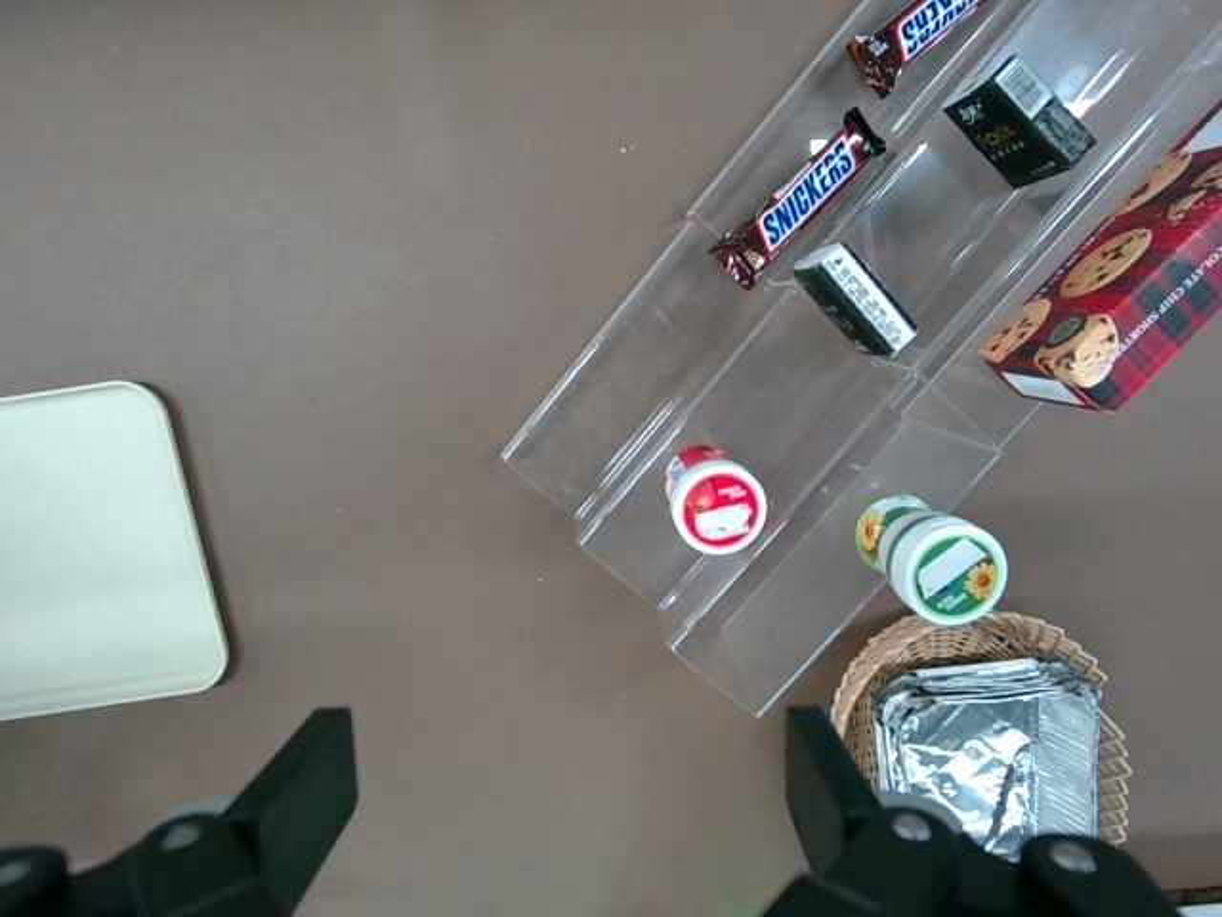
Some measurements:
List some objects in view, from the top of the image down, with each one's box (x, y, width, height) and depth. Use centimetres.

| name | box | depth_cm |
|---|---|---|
| clear plastic tiered tray | [502, 0, 720, 714] | 60.6 |
| chocolate candy bar | [710, 109, 176, 181] | 50.8 |
| chocolate candy bar | [794, 243, 122, 114] | 41.9 |
| white red round container | [664, 443, 104, 111] | 39.9 |
| round wicker basket | [831, 611, 301, 235] | 63.5 |

